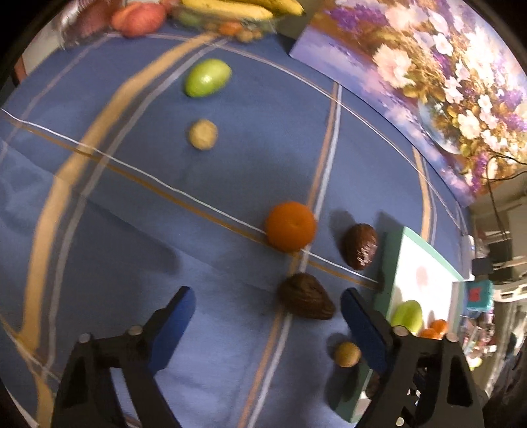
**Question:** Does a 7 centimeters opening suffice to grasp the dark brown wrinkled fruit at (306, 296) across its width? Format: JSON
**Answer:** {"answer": true}

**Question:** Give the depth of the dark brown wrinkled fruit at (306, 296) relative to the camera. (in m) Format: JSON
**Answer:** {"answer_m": 0.136}

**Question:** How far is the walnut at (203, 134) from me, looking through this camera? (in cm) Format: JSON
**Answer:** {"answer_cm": 14.2}

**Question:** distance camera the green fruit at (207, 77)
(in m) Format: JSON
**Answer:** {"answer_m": 0.143}

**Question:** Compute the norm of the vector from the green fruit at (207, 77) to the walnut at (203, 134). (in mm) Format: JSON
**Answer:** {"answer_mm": 68}

